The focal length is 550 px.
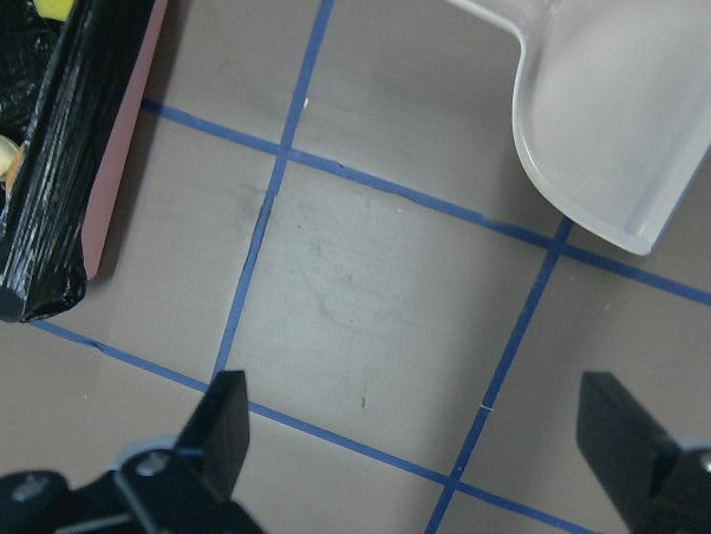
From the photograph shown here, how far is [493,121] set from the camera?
433mm

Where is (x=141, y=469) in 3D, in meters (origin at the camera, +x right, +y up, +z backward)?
(-0.037, -0.035, -0.097)

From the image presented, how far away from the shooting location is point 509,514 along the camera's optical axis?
477 mm

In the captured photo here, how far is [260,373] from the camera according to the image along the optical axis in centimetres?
49.1

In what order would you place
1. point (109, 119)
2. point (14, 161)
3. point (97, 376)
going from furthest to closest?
point (97, 376) → point (14, 161) → point (109, 119)

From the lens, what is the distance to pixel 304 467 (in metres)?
0.498

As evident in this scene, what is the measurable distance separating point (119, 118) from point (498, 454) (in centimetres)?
42.1

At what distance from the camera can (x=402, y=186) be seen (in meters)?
0.451

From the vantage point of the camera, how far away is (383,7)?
43.3cm

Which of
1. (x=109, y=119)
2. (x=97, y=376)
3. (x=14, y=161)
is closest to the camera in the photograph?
(x=109, y=119)

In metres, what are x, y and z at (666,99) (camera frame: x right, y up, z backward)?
(0.236, 0.127, -0.407)

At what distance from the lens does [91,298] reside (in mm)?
504

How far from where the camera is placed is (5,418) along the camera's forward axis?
0.538 m

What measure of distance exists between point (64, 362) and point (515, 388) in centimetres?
41.3

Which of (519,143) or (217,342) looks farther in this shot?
(217,342)

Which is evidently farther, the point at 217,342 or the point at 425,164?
the point at 217,342

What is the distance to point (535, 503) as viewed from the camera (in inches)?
18.57

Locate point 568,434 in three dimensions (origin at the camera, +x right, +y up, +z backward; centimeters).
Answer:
(18.0, -14.1, -45.9)

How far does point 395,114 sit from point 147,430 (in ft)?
1.198

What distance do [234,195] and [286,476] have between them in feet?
0.845

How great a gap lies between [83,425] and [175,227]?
0.707 ft

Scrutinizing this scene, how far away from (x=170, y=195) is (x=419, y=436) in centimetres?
30.3

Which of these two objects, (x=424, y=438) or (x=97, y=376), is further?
(x=97, y=376)
